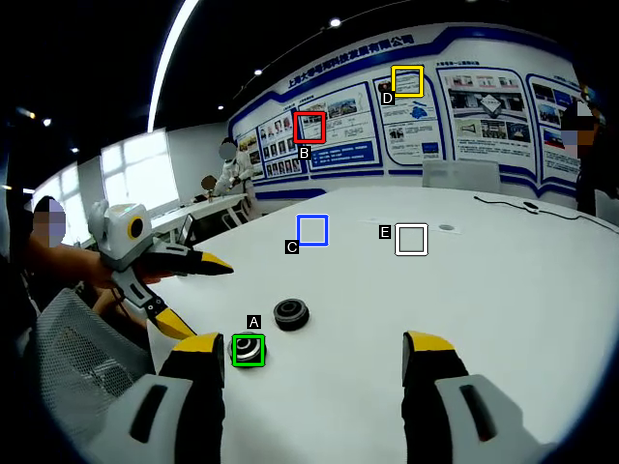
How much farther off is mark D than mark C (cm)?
90 cm.
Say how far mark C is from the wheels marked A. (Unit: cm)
42 cm.
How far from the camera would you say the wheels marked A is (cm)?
18 cm.
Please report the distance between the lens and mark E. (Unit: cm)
41 cm.
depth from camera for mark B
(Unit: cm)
254 cm.
